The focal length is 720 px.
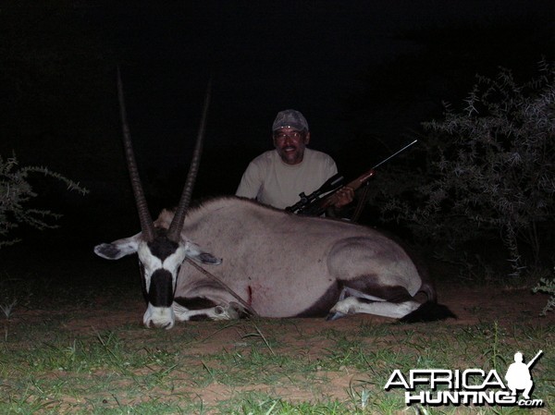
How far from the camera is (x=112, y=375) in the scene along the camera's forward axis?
3.15 metres

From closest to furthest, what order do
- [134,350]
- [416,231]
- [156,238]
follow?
[134,350], [156,238], [416,231]

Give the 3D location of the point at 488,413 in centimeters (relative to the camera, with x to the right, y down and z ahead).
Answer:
(73, 72, 251)

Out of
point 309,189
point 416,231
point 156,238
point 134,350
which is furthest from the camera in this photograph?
point 416,231

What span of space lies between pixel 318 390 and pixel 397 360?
1.76 feet

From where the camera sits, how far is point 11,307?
545 cm

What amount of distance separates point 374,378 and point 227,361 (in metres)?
0.73

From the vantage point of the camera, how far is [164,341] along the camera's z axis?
13.3ft

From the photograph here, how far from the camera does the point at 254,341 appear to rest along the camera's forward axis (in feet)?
13.0

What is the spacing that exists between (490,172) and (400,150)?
1206mm

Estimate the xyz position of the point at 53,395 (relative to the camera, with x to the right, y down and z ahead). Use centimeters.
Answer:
(-89, 75, 287)

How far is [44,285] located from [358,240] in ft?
13.2

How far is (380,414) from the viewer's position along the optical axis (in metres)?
2.54

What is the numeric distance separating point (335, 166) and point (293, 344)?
3.02 meters

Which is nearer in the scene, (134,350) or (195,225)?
(134,350)

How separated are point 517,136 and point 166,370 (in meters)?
4.98

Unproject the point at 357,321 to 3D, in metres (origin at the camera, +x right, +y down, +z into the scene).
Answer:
(0.51, 0.73, 4.64)

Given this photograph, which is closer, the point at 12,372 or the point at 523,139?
the point at 12,372

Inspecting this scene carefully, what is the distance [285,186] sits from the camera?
6543mm

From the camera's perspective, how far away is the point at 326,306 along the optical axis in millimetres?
5004

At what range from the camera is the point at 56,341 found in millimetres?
4055

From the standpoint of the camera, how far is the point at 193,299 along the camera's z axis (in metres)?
5.11
